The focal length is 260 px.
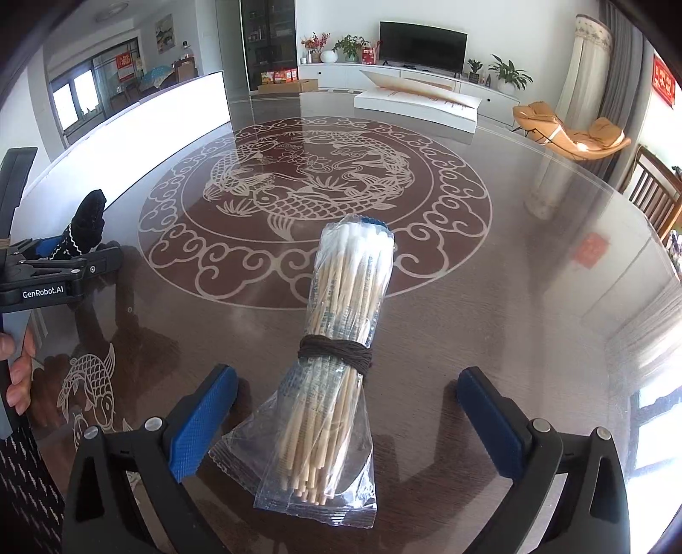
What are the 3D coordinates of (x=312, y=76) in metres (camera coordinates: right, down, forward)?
(-0.376, -2.506, 2.259)

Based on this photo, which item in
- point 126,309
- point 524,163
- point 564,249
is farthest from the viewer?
point 524,163

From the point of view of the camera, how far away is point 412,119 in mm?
336

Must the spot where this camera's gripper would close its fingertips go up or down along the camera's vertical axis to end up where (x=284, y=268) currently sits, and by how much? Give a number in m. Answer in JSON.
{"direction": "up", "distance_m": 0.051}

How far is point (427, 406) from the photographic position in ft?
0.35

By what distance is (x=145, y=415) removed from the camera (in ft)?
0.32

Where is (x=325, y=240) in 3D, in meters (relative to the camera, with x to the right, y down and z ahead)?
(-0.009, -0.025, 0.125)

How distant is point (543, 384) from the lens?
107 mm

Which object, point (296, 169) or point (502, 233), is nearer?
point (502, 233)

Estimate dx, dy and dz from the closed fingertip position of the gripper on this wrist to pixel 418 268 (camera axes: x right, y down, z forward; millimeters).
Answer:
(43, -51, 24)

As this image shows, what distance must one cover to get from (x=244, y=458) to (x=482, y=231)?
20.3 cm

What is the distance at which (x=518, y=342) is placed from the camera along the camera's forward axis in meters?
0.12

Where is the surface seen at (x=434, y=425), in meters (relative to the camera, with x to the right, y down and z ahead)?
(0.040, 0.058, 0.101)

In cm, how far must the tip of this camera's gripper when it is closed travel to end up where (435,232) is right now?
10.9

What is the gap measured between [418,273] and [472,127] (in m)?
0.33

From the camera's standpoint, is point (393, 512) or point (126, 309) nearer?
point (393, 512)

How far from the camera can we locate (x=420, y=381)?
113 mm

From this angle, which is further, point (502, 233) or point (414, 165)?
point (414, 165)

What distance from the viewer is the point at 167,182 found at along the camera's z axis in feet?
0.76

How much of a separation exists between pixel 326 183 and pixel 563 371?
0.22 metres

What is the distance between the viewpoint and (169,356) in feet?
0.39

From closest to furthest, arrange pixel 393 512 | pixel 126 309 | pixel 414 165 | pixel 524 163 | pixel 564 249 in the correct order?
pixel 393 512
pixel 126 309
pixel 564 249
pixel 414 165
pixel 524 163

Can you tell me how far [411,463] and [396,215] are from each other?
157 mm

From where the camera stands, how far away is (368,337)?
10.3cm

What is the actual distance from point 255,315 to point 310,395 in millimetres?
64

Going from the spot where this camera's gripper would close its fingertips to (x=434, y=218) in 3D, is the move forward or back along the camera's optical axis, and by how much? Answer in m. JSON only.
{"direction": "forward", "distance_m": 0.052}

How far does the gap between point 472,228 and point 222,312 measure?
17.9cm
